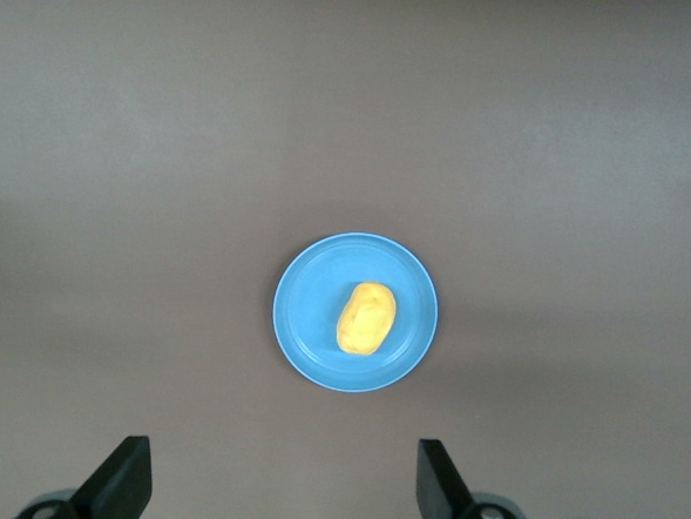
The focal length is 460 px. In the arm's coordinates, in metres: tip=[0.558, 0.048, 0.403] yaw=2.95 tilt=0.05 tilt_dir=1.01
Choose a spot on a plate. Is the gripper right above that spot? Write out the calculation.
Plate: at (305, 321)
Going straight down, the gripper lands at: (312, 280)
Offset right in the image ≈ -0.009 m
Offset up in the image ≈ -0.051 m
Image right, in the arm's axes = (cos(yaw), sin(yaw)) = (cos(2.95), sin(2.95)) = (-0.982, 0.190)
Image up, in the arm's axes = (-sin(yaw), cos(yaw)) = (-0.190, -0.982)
Move = offset right * image right + offset up * image up = -0.009 * (-0.982, 0.190) + (-0.051) * (-0.190, -0.982) = (0.019, 0.048) m
Goal = tip + move = (0.558, 0.048) + (0.019, 0.048) = (0.577, 0.096) m
Length of the move = sqrt(0.019^2 + 0.048^2) = 0.052 m
Lined up (within 0.02 m)? 0.052 >= 0.02, so no
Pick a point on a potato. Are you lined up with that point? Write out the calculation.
Potato: at (364, 318)
Going straight down, the gripper lands at: (312, 280)
Offset right in the image ≈ 0.060 m
Offset up in the image ≈ -0.038 m
Image right, in the arm's axes = (cos(yaw), sin(yaw)) = (cos(2.95), sin(2.95)) = (-0.982, 0.190)
Image up, in the arm's axes = (-sin(yaw), cos(yaw)) = (-0.190, -0.982)
Move = offset right * image right + offset up * image up = 0.060 * (-0.982, 0.190) + (-0.038) * (-0.190, -0.982) = (-0.052, 0.049) m
Goal = tip + move = (0.558, 0.048) + (-0.052, 0.049) = (0.506, 0.097) m
Length of the move = sqrt((-0.052)^2 + 0.049^2) = 0.071 m
Lined up (within 0.02 m)? 0.071 >= 0.02, so no
